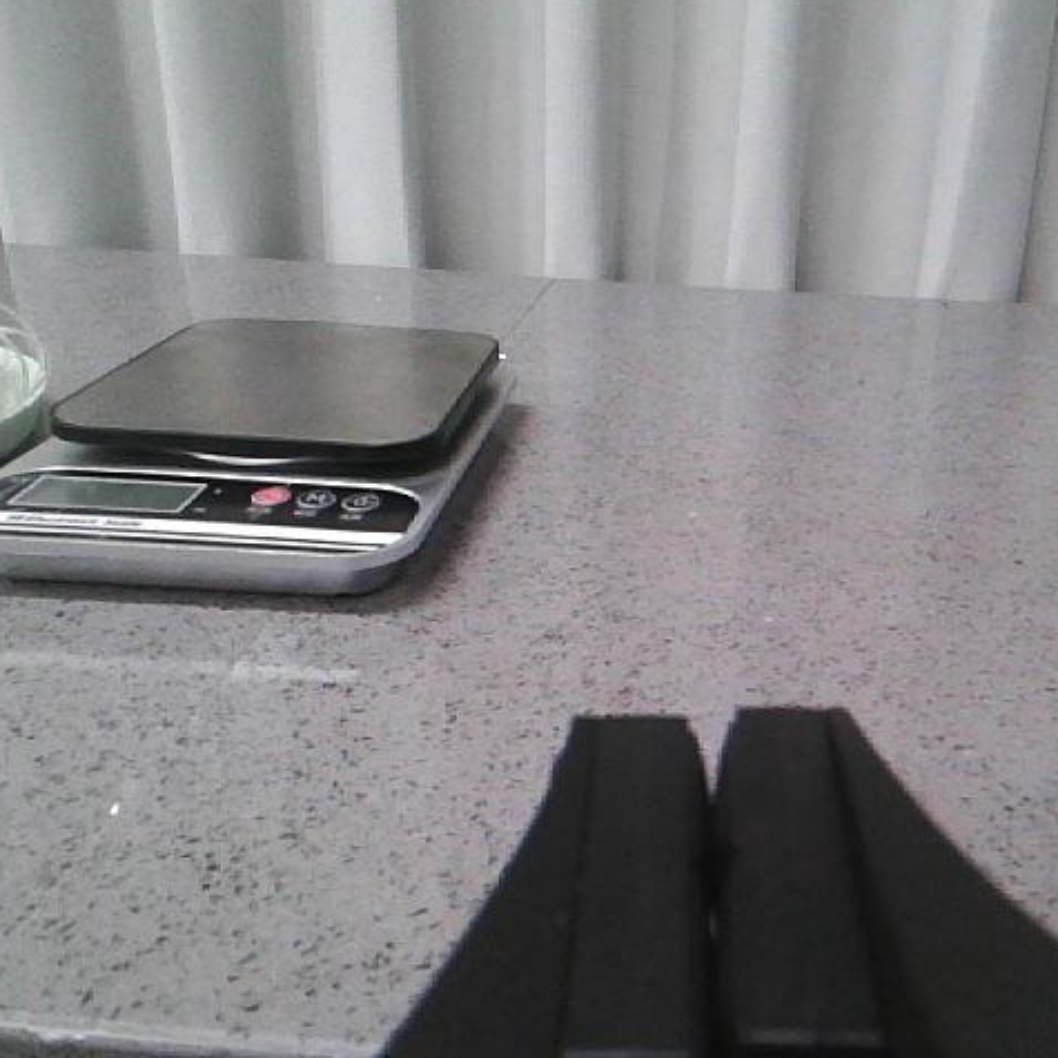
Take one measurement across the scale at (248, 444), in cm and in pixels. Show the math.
True span ≈ 14.9 cm
Edge pixels: (40, 444), (465, 466)
Apparent span = √((465 − 40)² + (466 − 444)²) = 426 px
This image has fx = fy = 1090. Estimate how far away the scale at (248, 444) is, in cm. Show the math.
Distance = focal length × true span ÷ apparent span = 1090 × 14.9 ÷ 426 = 38.1 cm
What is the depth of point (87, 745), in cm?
27.2
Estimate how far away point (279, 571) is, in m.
0.328
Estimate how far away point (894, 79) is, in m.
0.732
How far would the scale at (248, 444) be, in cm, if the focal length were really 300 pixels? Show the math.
Distance = focal length × true span ÷ apparent span = 300 × 14.9 ÷ 426 = 10.5 cm
